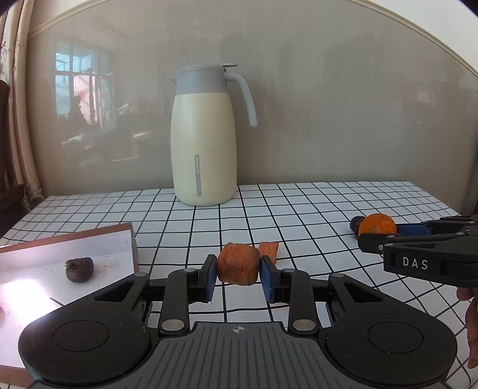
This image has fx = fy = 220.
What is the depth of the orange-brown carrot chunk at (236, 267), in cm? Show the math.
True size ≈ 2.7 cm
Edges: (235, 284), (239, 243)
Size in the image = √((239 - 235)² + (284 - 243)²) = 41 px
Distance from the camera = focal length · true size / size in the image = 220 · 2.7 / 41 = 14.5 cm
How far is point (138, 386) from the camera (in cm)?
3.5
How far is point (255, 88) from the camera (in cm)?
46.8
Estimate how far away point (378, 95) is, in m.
0.483
